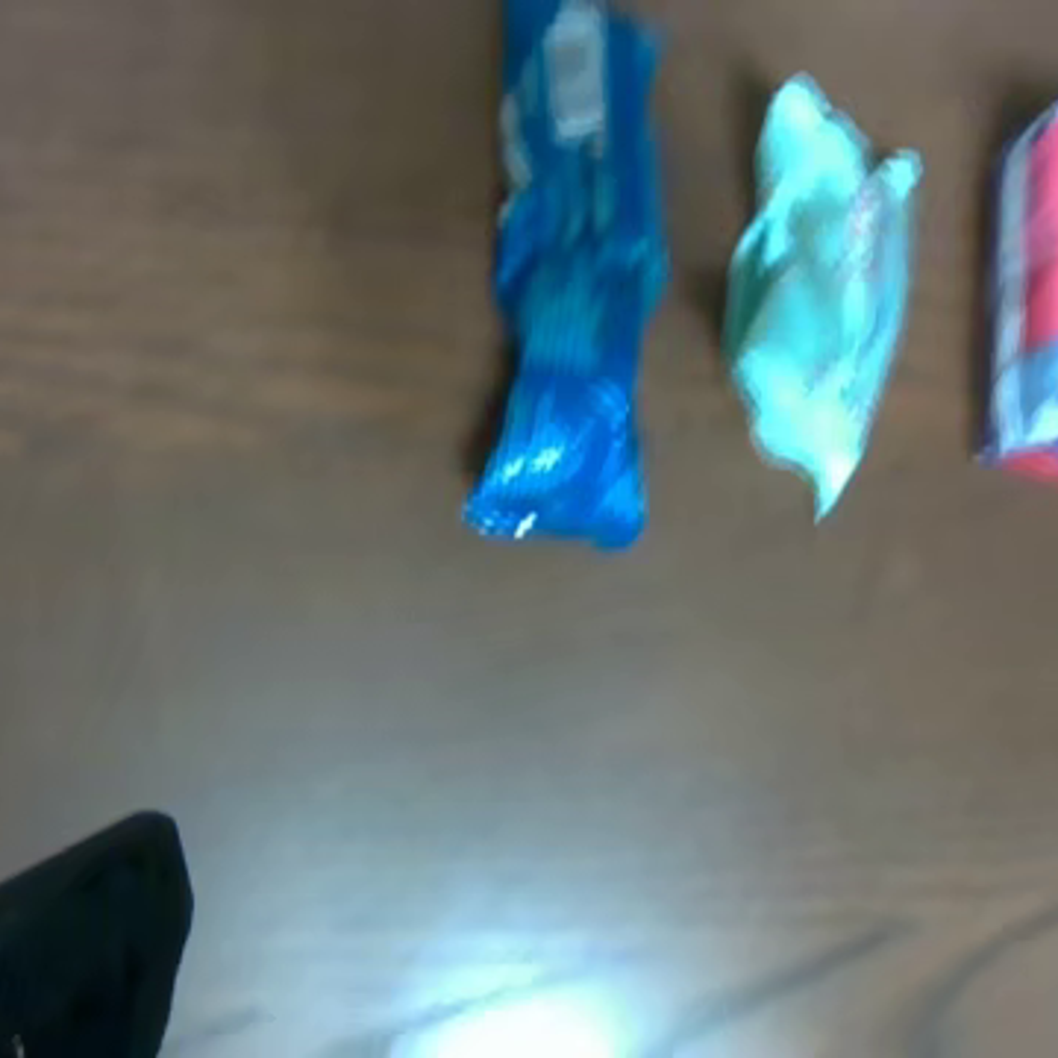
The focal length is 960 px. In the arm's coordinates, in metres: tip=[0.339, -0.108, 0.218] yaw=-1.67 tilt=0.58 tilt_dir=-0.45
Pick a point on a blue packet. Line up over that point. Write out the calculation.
Blue packet: at (583, 218)
Where the gripper would land: (481, 685)
Offset right in the image ≈ 0.025 m
Offset up in the image ≈ 0.148 m
Image right, in the arm's axes = (cos(yaw), sin(yaw)) = (cos(-1.67), sin(-1.67)) = (-0.099, -0.995)
Image up, in the arm's axes = (-sin(yaw), cos(yaw)) = (0.995, -0.099)
Move = offset right × image right + offset up × image up = 0.025 × (-0.099, -0.995) + 0.148 × (0.995, -0.099) = (0.145, -0.040) m
New position = tip + move = (0.339, -0.108) + (0.145, -0.040) = (0.484, -0.148) m
Distance to move = √(0.145² + (-0.040)²) = 0.150 m
Already lined up (within 0.02 m)? 0.150 ≥ 0.02, so no
